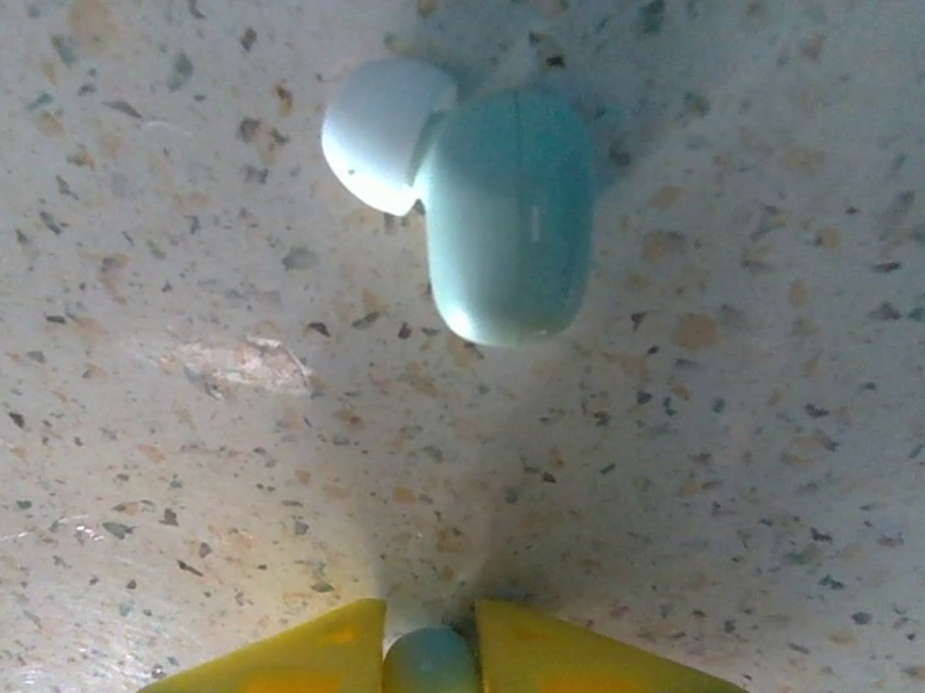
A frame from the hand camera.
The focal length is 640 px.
true length of the earbud at (499, 167):
3 cm
